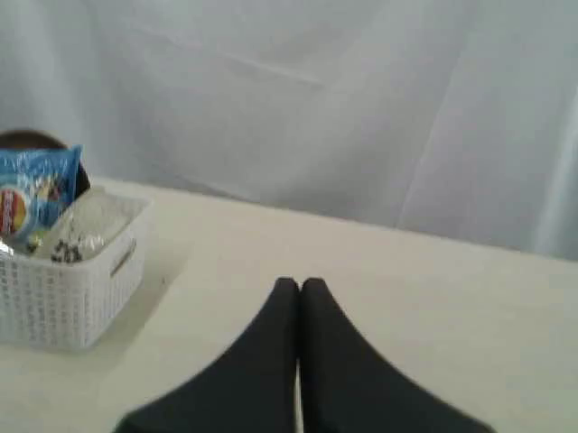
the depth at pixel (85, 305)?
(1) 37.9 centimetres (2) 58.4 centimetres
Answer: 1
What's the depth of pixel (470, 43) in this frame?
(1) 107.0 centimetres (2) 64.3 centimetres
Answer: 2
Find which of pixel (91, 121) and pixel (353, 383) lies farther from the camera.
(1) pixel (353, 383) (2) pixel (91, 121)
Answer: 2
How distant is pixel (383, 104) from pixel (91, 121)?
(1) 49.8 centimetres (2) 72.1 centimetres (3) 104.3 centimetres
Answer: 1
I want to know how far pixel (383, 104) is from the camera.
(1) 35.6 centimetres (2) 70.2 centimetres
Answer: 2
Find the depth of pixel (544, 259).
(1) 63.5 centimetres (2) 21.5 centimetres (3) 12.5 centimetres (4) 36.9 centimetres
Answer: 1
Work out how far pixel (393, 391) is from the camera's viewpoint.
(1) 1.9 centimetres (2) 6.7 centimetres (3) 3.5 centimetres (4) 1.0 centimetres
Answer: 2
